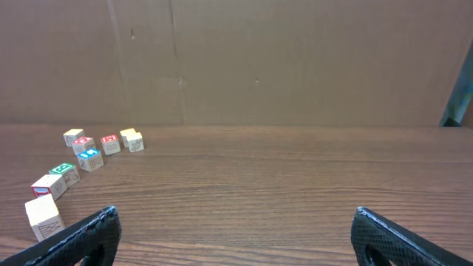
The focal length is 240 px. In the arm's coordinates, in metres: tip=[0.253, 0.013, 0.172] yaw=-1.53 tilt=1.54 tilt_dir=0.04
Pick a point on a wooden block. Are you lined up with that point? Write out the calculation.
Wooden block: pixel (46, 224)
Going straight down, the gripper lands: below the image
Offset right in the image ≈ -0.244 m
Offset up in the image ≈ 0.149 m
Image right, in the arm's axes = (cos(yaw), sin(yaw)) = (cos(-1.53), sin(-1.53)) = (0.041, -0.999)
Image up, in the arm's axes = (-sin(yaw), cos(yaw)) = (0.999, 0.041)
Move = offset right * image right + offset up * image up = -0.244 * (0.041, -0.999) + 0.149 * (0.999, 0.041) = (0.139, 0.250) m
New position = tip + move = (0.253, 0.013) + (0.139, 0.250) = (0.392, 0.263) m
Distance to move = sqrt(0.139^2 + 0.250^2) = 0.286 m
Lined up (within 0.02 m)? 0.286 >= 0.02, so no
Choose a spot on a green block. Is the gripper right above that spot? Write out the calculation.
Green block: pixel (66, 166)
Going straight down, the gripper lands: below the image
Offset right in the image ≈ -0.295 m
Offset up in the image ≈ 0.271 m
Image right, in the arm's axes = (cos(yaw), sin(yaw)) = (cos(-1.53), sin(-1.53)) = (0.041, -0.999)
Image up, in the arm's axes = (-sin(yaw), cos(yaw)) = (0.999, 0.041)
Move = offset right * image right + offset up * image up = -0.295 * (0.041, -0.999) + 0.271 * (0.999, 0.041) = (0.259, 0.306) m
New position = tip + move = (0.253, 0.013) + (0.259, 0.306) = (0.512, 0.319) m
Distance to move = sqrt(0.259^2 + 0.306^2) = 0.401 m
Lined up (within 0.02 m)? 0.401 >= 0.02, so no
